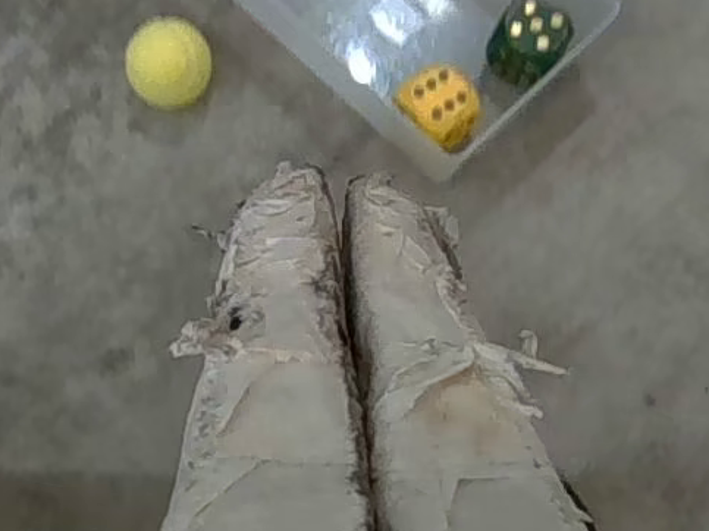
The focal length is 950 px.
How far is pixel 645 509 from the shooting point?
67.3cm

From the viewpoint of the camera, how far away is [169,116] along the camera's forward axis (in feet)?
2.398

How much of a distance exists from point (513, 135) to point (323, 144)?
0.477ft

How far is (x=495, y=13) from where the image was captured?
772 millimetres

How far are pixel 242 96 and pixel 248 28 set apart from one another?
0.060m

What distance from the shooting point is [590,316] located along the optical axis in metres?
0.707

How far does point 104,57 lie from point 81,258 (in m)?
0.168

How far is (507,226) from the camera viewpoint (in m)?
0.721

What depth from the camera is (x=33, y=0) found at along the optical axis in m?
0.755

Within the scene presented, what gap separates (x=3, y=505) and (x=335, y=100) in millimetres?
390

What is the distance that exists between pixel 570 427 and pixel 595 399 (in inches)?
1.09

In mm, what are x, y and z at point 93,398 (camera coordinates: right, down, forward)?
(-189, 96, 670)

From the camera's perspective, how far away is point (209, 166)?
2.368 ft

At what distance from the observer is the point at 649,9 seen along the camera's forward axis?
0.781m

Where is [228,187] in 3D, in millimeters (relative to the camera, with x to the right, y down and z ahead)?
(-97, -60, 717)

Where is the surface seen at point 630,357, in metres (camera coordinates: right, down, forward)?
(0.195, 0.065, 0.701)

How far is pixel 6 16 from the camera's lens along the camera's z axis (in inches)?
29.58
